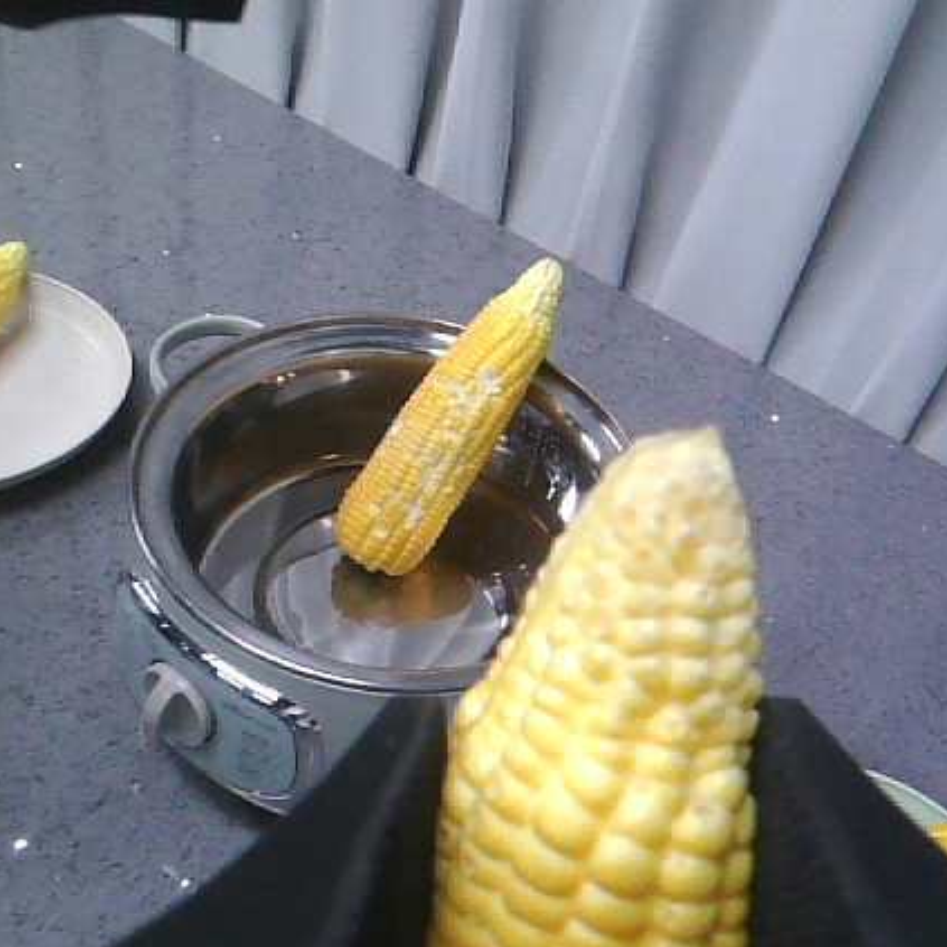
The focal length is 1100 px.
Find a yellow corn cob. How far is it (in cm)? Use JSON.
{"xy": [587, 941], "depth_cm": 10.3}
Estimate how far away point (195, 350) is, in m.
0.677
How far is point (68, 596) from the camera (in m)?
0.580
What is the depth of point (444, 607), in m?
0.589
